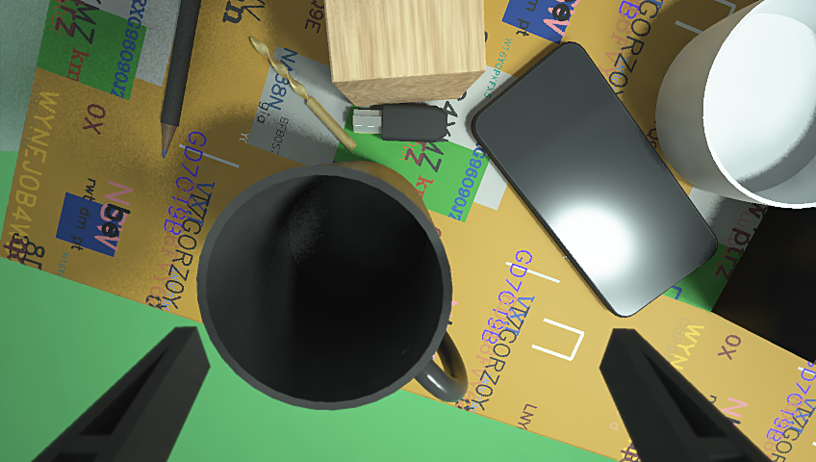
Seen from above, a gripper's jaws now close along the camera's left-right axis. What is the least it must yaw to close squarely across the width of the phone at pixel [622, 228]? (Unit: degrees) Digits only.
36
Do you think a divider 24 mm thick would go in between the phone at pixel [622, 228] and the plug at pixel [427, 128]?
No.
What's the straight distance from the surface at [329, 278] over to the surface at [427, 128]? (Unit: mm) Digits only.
100
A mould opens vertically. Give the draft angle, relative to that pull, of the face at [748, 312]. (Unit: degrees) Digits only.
0
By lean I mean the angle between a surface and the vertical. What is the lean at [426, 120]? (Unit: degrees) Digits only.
90
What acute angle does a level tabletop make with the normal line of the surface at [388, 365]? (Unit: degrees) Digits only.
0
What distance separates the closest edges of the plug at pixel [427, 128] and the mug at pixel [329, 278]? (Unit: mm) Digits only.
13
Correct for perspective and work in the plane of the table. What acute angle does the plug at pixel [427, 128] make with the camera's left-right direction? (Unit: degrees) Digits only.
2
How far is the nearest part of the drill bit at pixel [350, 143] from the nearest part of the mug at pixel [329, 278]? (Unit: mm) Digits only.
5
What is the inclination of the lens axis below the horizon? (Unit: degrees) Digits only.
80
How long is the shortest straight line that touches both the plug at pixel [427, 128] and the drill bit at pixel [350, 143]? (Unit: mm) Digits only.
3
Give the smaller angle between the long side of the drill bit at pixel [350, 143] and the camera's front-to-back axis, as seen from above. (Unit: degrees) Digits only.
38
